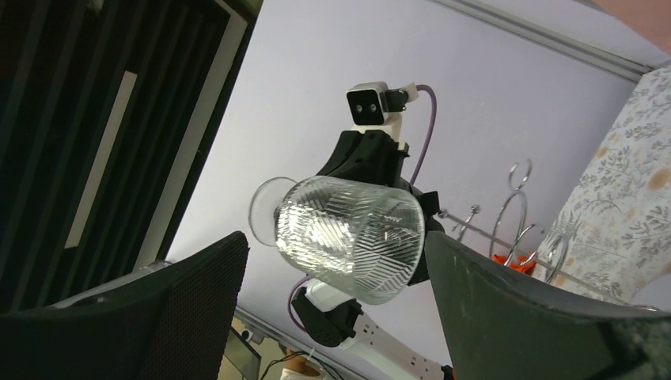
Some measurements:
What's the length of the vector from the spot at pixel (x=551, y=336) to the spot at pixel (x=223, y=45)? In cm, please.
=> Roughly 303 cm
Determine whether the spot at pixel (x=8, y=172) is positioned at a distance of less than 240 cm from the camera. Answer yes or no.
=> Yes
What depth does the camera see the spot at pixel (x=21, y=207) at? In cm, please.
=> Roughly 176 cm
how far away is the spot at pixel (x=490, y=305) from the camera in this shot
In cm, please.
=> Roughly 9 cm
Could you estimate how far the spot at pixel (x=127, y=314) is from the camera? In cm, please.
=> Roughly 7 cm
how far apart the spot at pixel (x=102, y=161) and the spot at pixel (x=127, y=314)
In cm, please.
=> Roughly 257 cm
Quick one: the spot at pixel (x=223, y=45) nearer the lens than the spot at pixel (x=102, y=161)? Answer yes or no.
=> No
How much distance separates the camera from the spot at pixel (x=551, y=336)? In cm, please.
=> Roughly 6 cm
